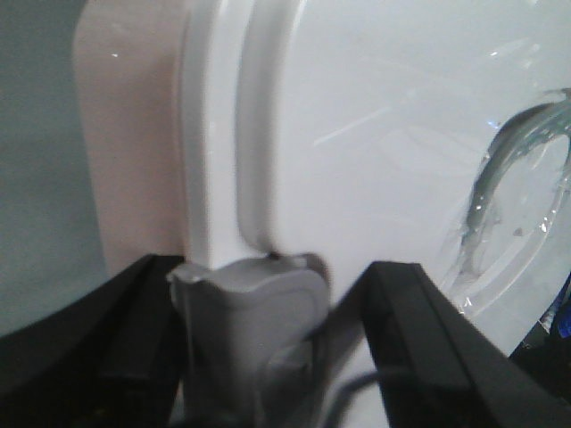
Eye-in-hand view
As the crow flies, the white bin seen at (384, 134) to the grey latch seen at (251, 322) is 5 centimeters.
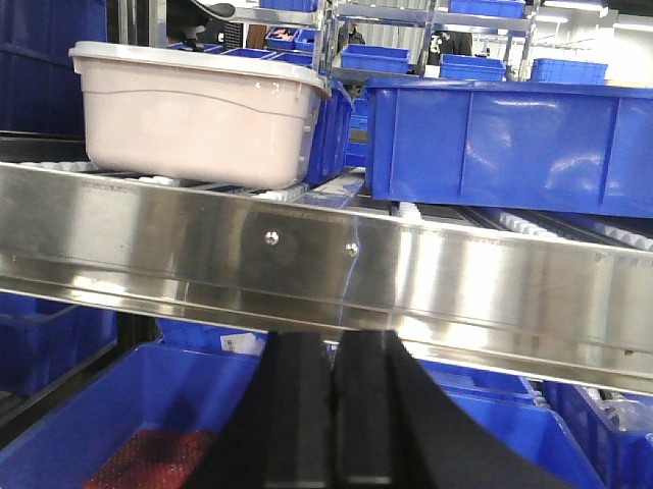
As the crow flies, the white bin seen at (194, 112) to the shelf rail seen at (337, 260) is 34 centimeters.
